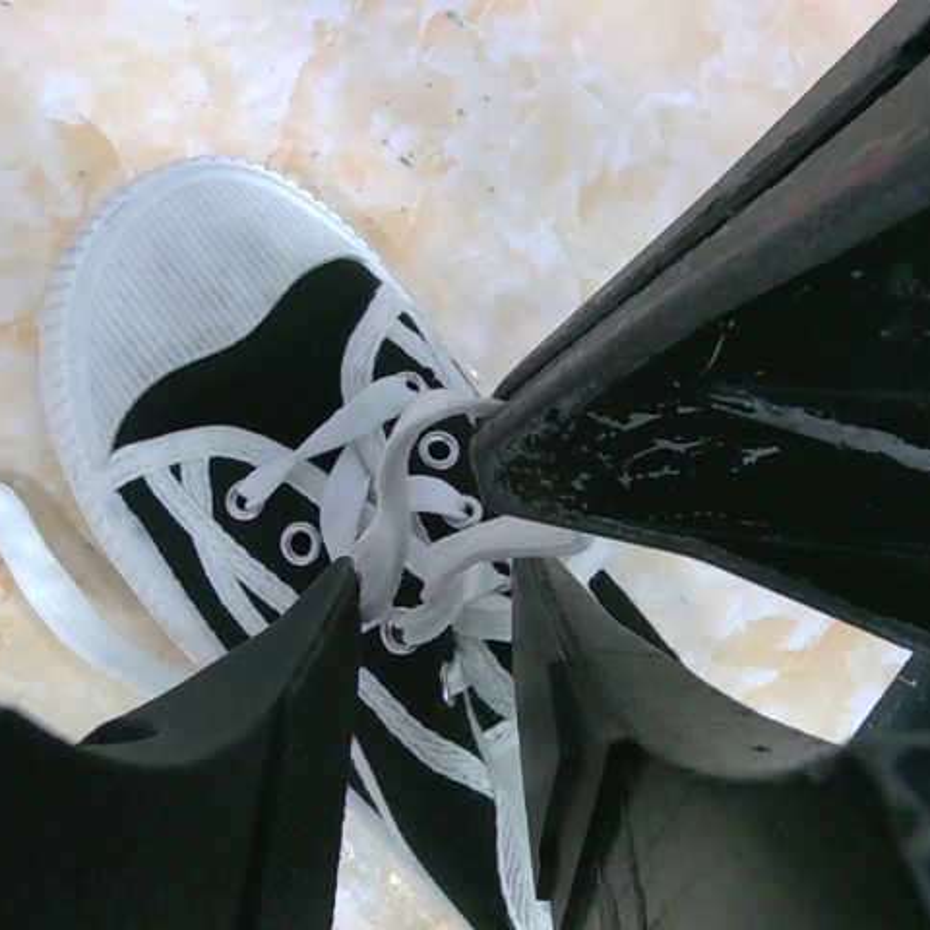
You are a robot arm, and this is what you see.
the sneaker left or right of hand: Left
gripper approach offset of the sneaker: 0.046 m
